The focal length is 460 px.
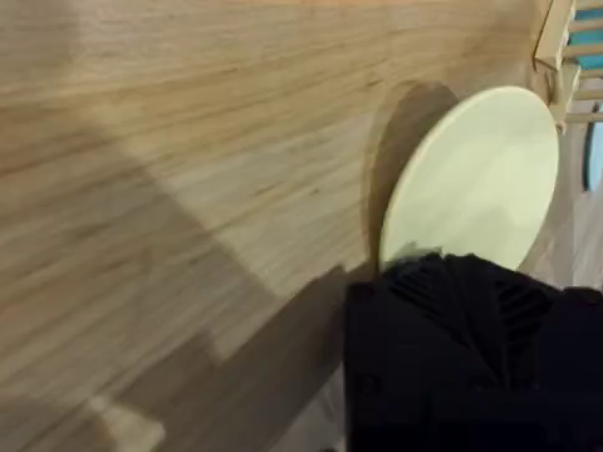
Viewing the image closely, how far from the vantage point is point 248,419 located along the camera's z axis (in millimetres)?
139

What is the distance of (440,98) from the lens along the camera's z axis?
0.213 metres

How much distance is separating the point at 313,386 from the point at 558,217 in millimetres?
400

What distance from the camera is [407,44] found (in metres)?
0.184

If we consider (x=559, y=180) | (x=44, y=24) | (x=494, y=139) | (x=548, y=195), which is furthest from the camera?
(x=559, y=180)

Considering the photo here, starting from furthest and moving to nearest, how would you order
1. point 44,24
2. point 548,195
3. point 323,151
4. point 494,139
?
point 548,195 > point 494,139 > point 323,151 > point 44,24

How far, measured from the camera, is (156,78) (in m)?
0.104

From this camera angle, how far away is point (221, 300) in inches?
4.94

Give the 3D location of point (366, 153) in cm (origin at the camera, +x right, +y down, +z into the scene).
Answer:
(2.4, -2.7, 17.0)

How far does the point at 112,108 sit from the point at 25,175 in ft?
0.070

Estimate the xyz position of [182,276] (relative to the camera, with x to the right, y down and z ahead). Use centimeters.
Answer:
(-2.9, 1.3, 11.5)

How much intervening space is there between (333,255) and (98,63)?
9.5cm

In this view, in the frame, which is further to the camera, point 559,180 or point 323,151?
point 559,180

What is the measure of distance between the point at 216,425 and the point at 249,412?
0.012m

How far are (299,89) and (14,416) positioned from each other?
106 mm

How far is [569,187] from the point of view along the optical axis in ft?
1.596

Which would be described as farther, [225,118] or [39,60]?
[225,118]

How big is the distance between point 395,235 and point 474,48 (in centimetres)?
12.4

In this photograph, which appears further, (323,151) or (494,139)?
(494,139)

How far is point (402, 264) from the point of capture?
0.182 metres

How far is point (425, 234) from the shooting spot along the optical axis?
7.24 inches

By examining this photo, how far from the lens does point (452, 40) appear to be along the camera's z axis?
215mm

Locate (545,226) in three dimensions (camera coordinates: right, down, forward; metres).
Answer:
(0.231, 0.001, 0.418)
